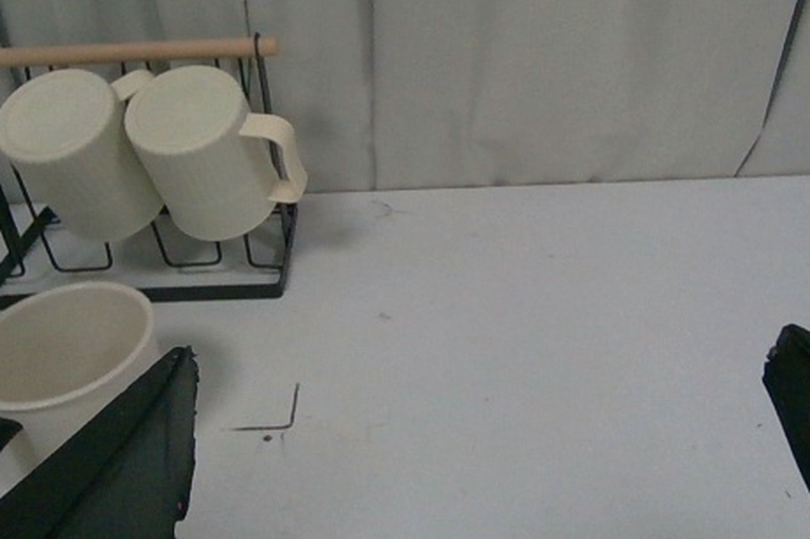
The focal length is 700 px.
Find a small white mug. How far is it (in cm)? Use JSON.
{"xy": [69, 347], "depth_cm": 40.3}
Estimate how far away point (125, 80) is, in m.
0.456
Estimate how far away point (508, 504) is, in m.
0.367
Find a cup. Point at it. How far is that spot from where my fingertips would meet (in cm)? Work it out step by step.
Where the fingertips would meet: pixel (452, 351), depth ≈ 10.0 cm
Cup: pixel (198, 140), depth ≈ 41.9 cm
Forward = object depth − fingertip depth = 41.9 − 10.0 = 31.9 cm
Right of the fingertips ≈ -12.7 cm
Down from the fingertips ≈ -5.4 cm
Straight-line distance = √(forward² + right² + down²) = √(31.9² + (-12.7)² + (-5.4)²) = 34.8 cm
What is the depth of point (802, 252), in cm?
54.8
